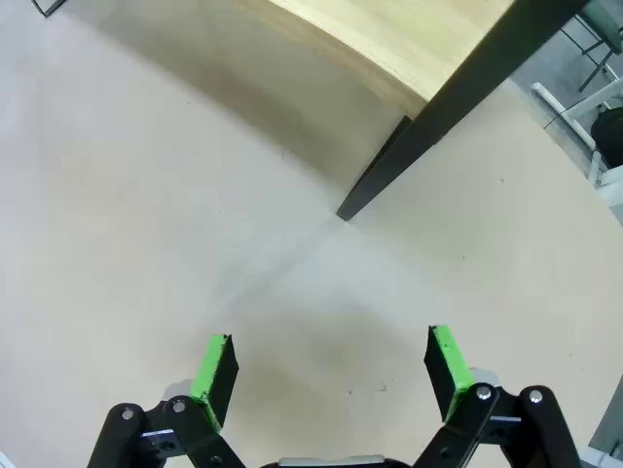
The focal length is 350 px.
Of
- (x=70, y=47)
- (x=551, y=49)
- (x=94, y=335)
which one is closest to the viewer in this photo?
(x=94, y=335)

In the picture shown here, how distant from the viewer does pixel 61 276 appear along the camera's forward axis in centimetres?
23.0

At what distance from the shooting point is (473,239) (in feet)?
0.90

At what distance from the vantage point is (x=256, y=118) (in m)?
0.26

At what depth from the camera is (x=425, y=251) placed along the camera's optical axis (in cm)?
26.7

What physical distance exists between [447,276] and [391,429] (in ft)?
0.43

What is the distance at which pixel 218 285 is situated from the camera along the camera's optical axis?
245 millimetres

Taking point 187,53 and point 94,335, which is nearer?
point 94,335

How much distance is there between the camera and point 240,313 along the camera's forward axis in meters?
0.24

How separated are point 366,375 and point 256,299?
101 mm

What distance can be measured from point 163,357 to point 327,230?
0.16m

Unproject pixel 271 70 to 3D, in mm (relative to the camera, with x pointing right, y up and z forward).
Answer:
(-36, 145, 271)

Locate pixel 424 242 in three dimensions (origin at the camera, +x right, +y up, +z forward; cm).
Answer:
(8.9, 0.0, 26.8)

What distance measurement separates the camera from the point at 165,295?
23.9cm

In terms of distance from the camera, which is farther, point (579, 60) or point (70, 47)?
point (579, 60)

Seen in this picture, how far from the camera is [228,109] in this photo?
0.861 ft

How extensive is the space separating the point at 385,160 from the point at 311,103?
5.84 inches

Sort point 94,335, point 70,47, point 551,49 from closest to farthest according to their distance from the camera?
point 94,335
point 70,47
point 551,49

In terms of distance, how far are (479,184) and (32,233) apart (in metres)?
0.39

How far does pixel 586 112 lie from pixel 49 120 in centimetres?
207.2

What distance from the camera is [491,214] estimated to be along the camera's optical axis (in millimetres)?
279

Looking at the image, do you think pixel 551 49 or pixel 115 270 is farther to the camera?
pixel 551 49

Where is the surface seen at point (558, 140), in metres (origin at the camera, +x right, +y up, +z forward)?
(1.202, 0.495, 1.370)
